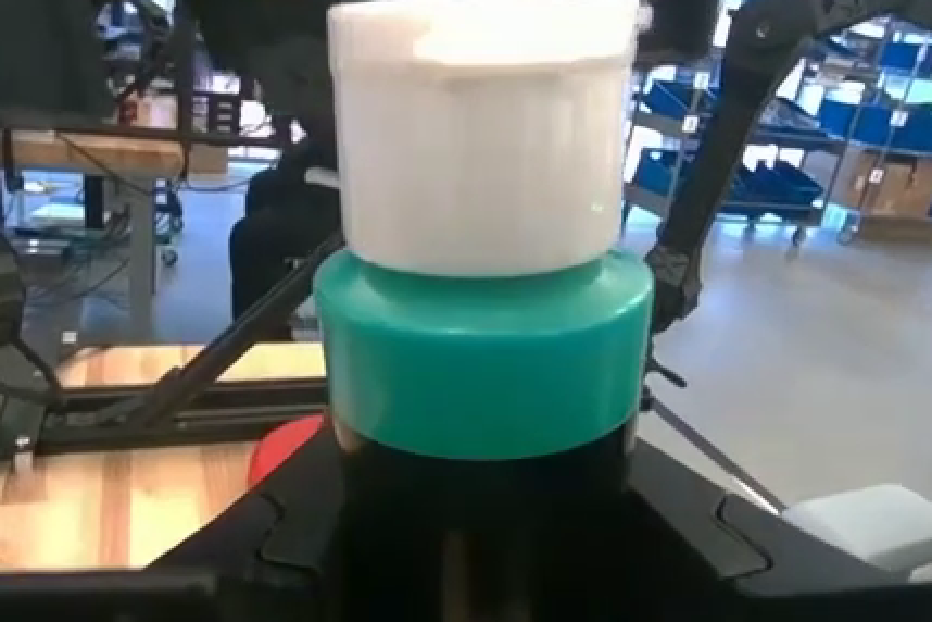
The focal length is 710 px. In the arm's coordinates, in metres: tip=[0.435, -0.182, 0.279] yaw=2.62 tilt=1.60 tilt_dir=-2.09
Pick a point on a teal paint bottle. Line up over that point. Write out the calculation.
Teal paint bottle: pixel (476, 346)
Going straight down, the gripper lands: below the picture
Gap right in the picture ≈ -0.008 m
Gap up in the picture ≈ -0.042 m (measured parallel to the ground, though from here the point appears above the landing spot)
Picture right, in the arm's axes = (cos(yaw), sin(yaw)) = (cos(2.62), sin(2.62)) = (-0.867, 0.498)
Picture up, in the arm's axes = (-sin(yaw), cos(yaw)) = (-0.498, -0.867)
Move = gap right × picture right + gap up × picture up = -0.008 × (-0.867, 0.498) + (-0.042) × (-0.498, -0.867) = (0.028, 0.032) m
New position = tip + move = (0.435, -0.182) + (0.028, 0.032) = (0.463, -0.150) m
Length of the move = √(0.028² + 0.032²) = 0.043 m
Lined up before moving (within 0.02 m)? 0.043 ≥ 0.02, so no
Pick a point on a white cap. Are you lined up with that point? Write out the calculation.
White cap: pixel (476, 120)
Going straight down, the gripper lands: below the picture
Gap right in the picture ≈ -0.010 m
Gap up in the picture ≈ -0.038 m (measured parallel to the ground, though from here the point appears above the landing spot)
Picture right, in the arm's axes = (cos(yaw), sin(yaw)) = (cos(2.62), sin(2.62)) = (-0.867, 0.498)
Picture up, in the arm's axes = (-sin(yaw), cos(yaw)) = (-0.498, -0.867)
Move = gap right × picture right + gap up × picture up = -0.010 × (-0.867, 0.498) + (-0.038) × (-0.498, -0.867) = (0.028, 0.028) m
New position = tip + move = (0.435, -0.182) + (0.028, 0.028) = (0.463, -0.154) m
Length of the move = √(0.028² + 0.028²) = 0.040 m
Lined up (within 0.02 m)? 0.040 ≥ 0.02, so no
